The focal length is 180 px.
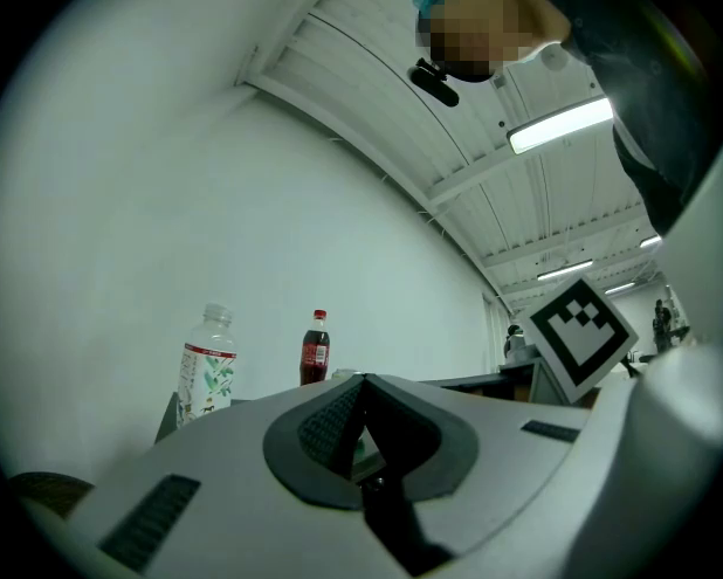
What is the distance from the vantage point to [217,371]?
0.162 m

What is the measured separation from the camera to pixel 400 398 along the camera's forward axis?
0.252 ft

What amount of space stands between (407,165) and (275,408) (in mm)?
1960

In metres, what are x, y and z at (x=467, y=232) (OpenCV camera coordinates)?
(1.519, -0.822, 2.251)

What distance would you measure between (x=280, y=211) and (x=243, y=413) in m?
0.938

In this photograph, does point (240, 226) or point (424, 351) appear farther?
point (424, 351)

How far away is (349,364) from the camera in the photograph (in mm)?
859

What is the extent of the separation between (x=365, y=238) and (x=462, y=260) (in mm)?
2045

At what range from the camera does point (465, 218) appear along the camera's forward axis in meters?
2.022

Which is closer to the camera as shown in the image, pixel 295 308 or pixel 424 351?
pixel 295 308

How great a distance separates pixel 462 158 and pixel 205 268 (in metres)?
2.089

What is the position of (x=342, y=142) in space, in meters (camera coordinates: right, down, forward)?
(-0.162, -1.246, 1.228)

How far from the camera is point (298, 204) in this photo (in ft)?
2.888

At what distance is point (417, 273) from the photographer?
58.41 inches

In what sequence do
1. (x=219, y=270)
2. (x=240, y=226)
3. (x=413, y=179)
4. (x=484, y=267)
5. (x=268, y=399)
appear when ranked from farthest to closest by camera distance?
(x=484, y=267), (x=413, y=179), (x=240, y=226), (x=219, y=270), (x=268, y=399)

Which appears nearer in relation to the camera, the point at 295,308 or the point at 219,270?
the point at 219,270

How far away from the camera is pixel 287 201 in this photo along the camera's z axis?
2.740 feet

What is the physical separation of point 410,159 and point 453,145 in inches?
16.71

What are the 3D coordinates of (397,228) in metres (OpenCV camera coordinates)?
(0.307, -0.524, 1.457)

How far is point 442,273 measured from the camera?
1.857 m

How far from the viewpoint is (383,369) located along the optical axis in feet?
3.270

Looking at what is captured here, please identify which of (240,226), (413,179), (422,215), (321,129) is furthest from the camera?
(422,215)

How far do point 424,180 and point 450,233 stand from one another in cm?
76.3
